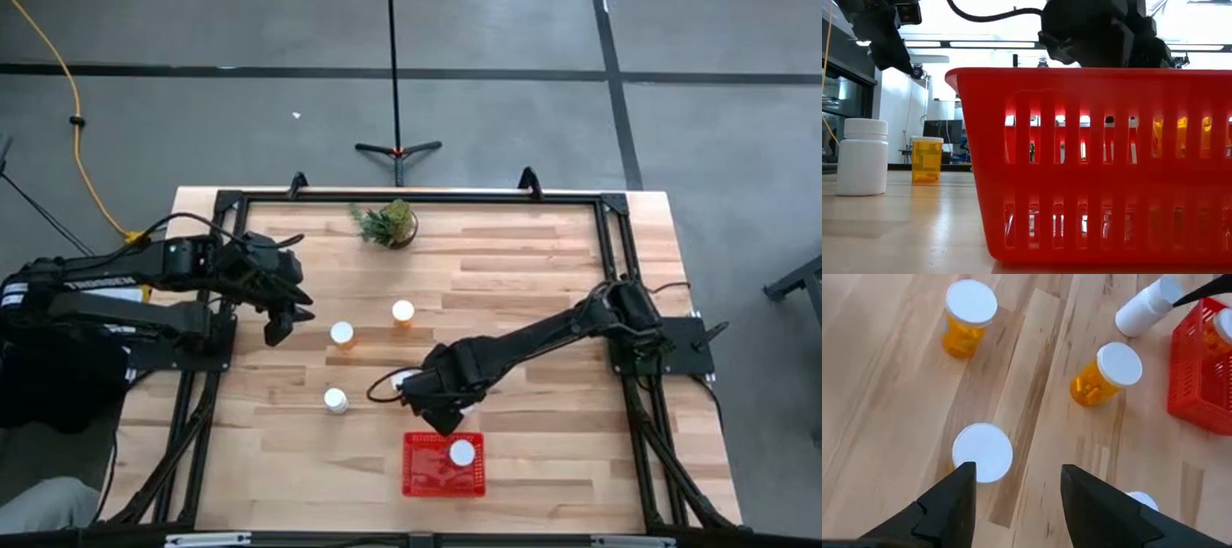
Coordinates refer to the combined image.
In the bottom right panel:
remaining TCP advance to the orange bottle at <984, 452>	0.11 m
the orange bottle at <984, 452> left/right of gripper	left
